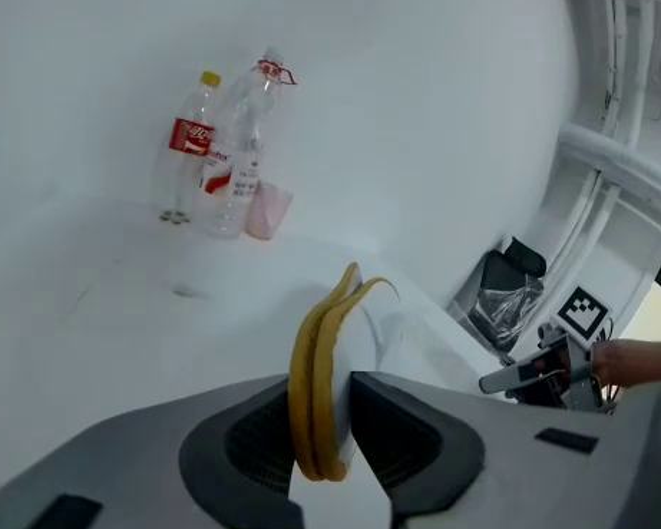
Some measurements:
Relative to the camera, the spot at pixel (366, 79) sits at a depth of 37 cm.
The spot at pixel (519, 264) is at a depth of 118 cm.
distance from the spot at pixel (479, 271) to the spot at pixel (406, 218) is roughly 95 cm
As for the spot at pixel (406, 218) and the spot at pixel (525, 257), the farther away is the spot at pixel (525, 257).
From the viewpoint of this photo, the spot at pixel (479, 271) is 124 cm away.
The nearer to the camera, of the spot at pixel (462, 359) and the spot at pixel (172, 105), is the spot at pixel (172, 105).
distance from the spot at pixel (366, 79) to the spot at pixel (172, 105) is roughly 37 cm
